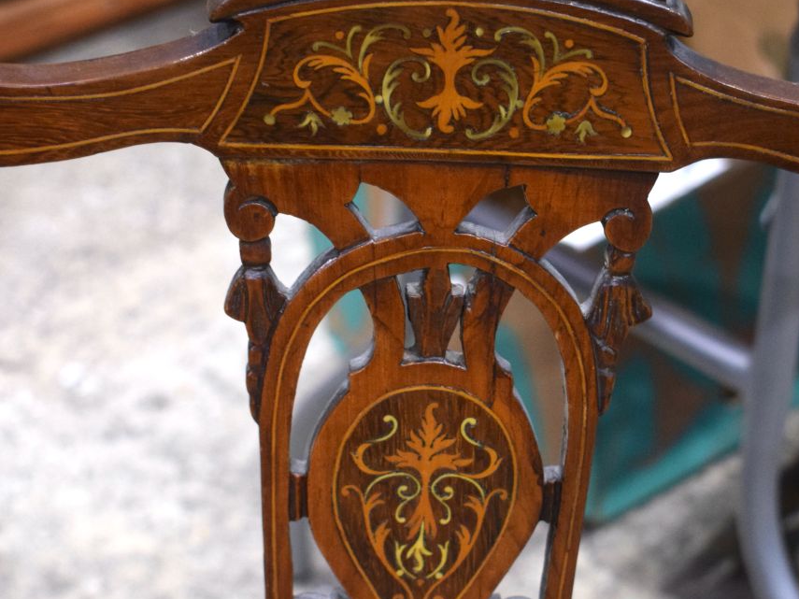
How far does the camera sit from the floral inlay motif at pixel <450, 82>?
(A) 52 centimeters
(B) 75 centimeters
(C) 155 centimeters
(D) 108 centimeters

B

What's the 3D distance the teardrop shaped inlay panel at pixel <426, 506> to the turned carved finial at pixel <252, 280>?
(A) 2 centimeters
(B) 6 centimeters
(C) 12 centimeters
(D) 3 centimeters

C

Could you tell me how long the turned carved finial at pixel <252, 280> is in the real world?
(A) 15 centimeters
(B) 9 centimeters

B

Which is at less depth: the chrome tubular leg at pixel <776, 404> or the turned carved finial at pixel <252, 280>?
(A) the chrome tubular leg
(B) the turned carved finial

B

